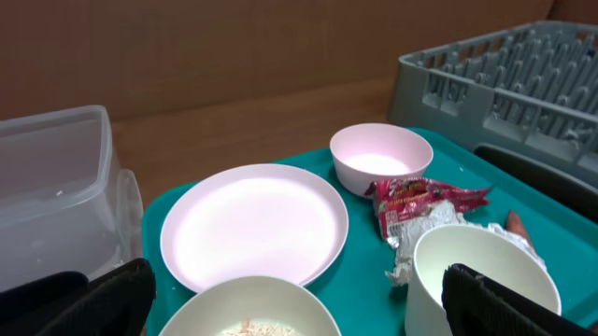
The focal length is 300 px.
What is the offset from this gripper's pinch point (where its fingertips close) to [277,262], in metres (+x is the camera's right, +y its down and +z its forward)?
(-0.020, 0.054, 0.189)

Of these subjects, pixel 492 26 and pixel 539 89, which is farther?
pixel 492 26

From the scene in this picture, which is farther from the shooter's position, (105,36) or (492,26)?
(492,26)

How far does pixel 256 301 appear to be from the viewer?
0.230 m

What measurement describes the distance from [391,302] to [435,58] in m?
0.435

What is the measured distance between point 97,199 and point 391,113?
1.456ft

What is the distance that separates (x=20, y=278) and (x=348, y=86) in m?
0.599

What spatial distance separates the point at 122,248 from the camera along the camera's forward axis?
290 mm

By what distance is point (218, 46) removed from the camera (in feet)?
1.794

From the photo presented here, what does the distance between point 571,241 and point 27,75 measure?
2.452 feet

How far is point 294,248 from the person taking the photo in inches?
11.70

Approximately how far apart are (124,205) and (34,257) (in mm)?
114

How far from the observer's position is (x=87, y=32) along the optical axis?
46.6cm

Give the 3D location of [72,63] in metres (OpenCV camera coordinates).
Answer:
(-0.363, -0.169, 0.479)

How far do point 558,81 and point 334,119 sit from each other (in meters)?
0.379

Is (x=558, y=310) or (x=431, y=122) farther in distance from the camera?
(x=431, y=122)

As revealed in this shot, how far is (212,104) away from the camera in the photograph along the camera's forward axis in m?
0.598

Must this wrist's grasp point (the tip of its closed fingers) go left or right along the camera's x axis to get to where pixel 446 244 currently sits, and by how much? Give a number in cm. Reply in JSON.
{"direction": "right", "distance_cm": 10.4}

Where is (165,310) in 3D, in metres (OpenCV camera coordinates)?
(-0.112, 0.118, 0.251)

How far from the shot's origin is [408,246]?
261 mm

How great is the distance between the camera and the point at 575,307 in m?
0.245

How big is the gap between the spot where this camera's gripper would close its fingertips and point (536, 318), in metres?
0.060

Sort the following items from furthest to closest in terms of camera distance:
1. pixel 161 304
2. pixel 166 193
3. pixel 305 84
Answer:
pixel 305 84, pixel 166 193, pixel 161 304

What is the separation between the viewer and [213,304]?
0.219 meters

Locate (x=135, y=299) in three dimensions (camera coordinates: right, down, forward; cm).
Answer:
(-4.6, 3.7, 8.5)

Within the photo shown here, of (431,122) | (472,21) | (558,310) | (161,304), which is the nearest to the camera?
(558,310)

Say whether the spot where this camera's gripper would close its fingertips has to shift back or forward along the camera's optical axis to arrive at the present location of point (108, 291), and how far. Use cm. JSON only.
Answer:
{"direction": "back", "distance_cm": 2.2}
